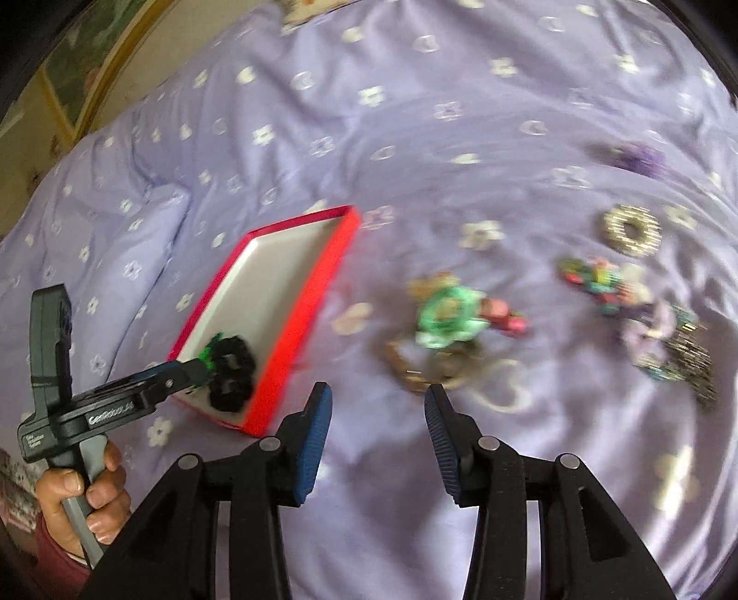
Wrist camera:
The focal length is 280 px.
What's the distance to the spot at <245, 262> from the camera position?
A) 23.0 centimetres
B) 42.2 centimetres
B
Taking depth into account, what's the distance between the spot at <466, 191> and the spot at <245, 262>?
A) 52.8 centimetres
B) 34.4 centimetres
B
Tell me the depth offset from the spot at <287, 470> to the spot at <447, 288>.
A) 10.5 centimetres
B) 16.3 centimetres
A
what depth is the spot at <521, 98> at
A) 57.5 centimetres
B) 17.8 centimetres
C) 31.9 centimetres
C
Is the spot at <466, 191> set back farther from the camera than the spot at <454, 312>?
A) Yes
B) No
A
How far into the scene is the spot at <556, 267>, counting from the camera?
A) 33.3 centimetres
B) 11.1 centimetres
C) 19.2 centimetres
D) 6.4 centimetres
C
